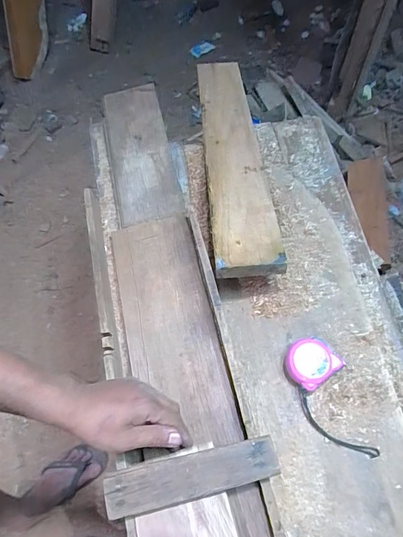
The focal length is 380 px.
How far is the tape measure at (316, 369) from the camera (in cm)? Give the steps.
Endpoints: (316, 338), (371, 458)
Physical size ≈ 18.3 cm
Apparent size = √((371 - 316)² + (458 - 338)²) = 132 px
Distance from the camera = focal length × physical size / apparent size = 380 × 18.3 / 132 = 52.7 cm
